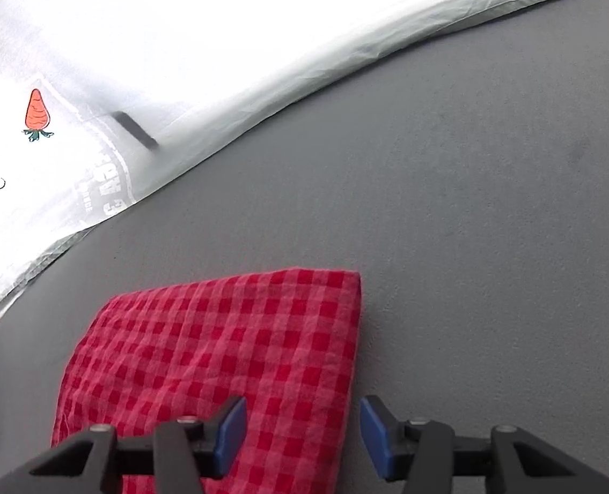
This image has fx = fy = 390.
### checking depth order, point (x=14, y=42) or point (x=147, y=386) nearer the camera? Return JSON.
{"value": "point (x=147, y=386)"}

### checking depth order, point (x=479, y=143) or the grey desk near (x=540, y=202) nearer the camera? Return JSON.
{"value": "grey desk near (x=540, y=202)"}

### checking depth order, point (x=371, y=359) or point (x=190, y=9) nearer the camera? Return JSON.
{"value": "point (x=371, y=359)"}

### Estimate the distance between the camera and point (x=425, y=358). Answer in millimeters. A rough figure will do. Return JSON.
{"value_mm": 165}

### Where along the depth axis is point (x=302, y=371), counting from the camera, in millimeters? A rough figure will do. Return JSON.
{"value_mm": 172}

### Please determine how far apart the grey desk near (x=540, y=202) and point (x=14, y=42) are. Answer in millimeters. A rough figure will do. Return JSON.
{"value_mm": 443}

